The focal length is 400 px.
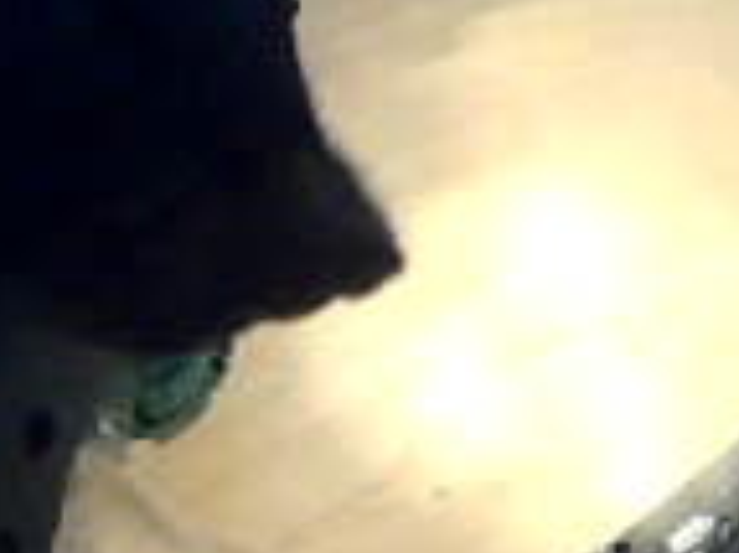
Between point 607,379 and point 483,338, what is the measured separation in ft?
0.111

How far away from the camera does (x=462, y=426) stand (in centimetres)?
7.8

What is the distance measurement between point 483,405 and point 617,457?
0.045 metres

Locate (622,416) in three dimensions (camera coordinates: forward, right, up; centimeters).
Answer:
(8.0, 6.0, -3.5)

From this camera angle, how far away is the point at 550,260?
2.86 inches

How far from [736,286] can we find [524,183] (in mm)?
68

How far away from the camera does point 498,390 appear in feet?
0.254

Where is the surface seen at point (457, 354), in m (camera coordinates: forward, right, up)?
(0.076, 0.016, -0.015)

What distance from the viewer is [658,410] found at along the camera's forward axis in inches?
3.19

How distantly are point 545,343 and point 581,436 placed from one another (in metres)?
0.029

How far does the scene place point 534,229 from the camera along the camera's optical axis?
72mm

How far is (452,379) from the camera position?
0.076 meters

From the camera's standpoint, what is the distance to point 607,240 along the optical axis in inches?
2.82

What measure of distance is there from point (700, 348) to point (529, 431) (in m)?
0.053

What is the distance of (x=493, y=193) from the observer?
0.071 meters

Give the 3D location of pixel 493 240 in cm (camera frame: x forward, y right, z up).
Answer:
(7.2, 2.2, 0.7)

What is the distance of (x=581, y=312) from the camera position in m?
0.075

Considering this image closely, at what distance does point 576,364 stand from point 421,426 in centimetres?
3.6
